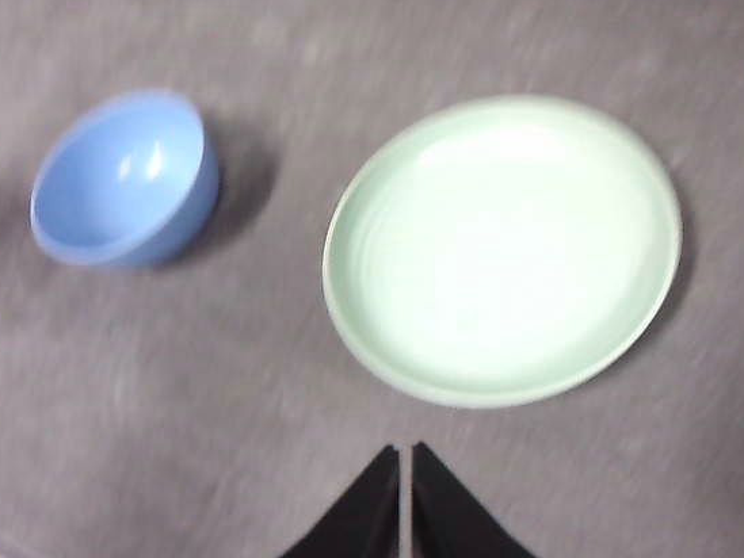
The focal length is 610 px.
estimated width of the bowl located at (124, 180) (millimetres) = 132
the plate located at (502, 248) or the bowl located at (124, 180) farther away = bowl
the bowl located at (124, 180) distance from the plate located at (502, 248) (millimetres) = 294
